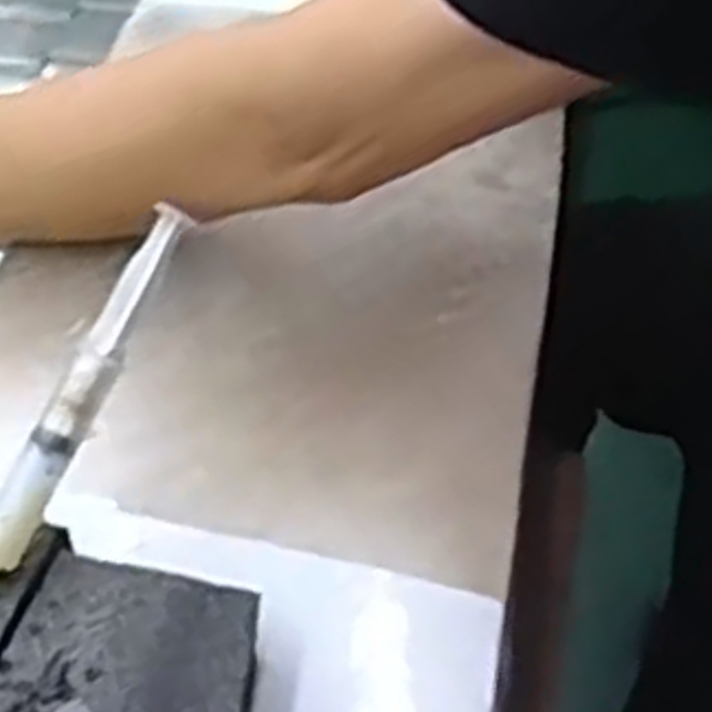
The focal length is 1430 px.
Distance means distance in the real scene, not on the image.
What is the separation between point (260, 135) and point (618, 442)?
2.087 ft

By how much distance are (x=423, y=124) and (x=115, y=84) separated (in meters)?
0.134

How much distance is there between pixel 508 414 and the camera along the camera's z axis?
23.14 inches

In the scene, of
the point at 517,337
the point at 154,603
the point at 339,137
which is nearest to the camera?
the point at 154,603

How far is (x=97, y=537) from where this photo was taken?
0.534 meters

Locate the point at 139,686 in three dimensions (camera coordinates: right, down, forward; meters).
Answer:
(-0.070, 0.107, 0.454)

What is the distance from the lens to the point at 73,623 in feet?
1.547

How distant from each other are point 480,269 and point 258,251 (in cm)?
10.2

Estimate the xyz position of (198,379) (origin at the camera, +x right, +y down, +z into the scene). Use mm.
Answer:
(-65, 10, 589)

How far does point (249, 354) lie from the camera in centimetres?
60.4

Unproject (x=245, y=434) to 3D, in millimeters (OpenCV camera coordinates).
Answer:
(-45, 31, 571)

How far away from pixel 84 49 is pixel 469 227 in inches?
13.80

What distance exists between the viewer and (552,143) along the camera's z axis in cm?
74.0

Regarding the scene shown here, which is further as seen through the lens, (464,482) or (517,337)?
(517,337)

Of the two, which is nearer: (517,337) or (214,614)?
(214,614)

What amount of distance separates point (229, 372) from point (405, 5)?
16.5 centimetres

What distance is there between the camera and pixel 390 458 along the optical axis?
1.857ft

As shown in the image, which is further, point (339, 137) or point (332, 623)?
point (339, 137)

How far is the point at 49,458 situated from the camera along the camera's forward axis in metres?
0.479

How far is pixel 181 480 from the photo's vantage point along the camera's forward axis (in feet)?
1.821

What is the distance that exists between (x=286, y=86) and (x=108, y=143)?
0.093 metres

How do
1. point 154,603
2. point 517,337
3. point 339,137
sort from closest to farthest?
point 154,603, point 339,137, point 517,337

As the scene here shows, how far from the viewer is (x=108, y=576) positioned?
488 mm
